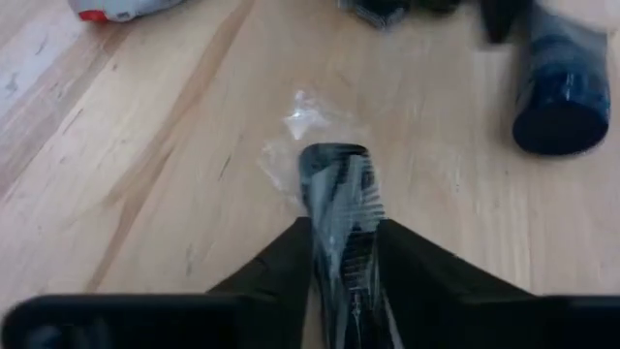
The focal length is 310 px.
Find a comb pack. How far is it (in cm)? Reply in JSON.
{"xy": [338, 198], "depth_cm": 9.4}
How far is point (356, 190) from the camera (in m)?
0.095
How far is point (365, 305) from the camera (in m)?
0.085
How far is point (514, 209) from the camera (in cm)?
10.4
